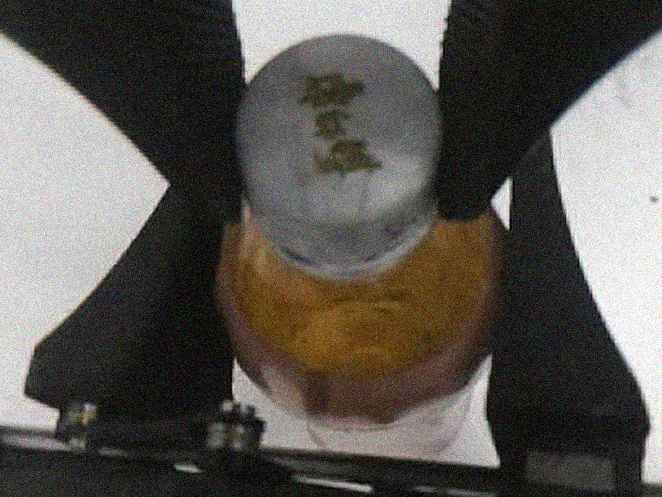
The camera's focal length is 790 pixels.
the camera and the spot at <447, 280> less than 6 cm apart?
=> nope
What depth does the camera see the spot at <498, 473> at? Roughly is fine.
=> Close to 14 cm.
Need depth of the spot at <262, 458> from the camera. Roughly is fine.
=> I'd estimate 13 cm.
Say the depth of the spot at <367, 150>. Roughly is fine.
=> Roughly 11 cm from the viewpoint.
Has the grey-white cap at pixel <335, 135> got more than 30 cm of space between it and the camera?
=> nope
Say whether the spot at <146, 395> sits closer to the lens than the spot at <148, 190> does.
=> yep
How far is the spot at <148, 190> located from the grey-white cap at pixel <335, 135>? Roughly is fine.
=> They're about 28 cm apart.
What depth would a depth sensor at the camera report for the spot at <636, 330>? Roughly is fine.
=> That's 31 cm.
